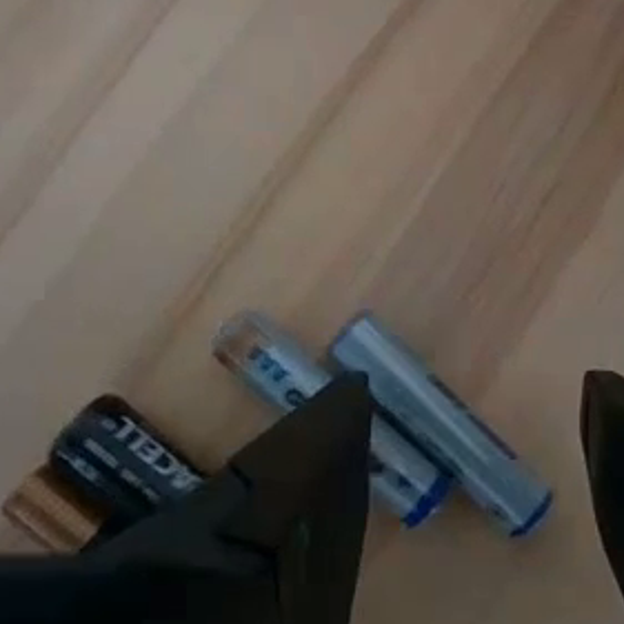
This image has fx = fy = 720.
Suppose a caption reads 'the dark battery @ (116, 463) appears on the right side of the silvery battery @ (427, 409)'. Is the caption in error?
Yes.
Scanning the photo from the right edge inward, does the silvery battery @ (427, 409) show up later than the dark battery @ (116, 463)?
No.
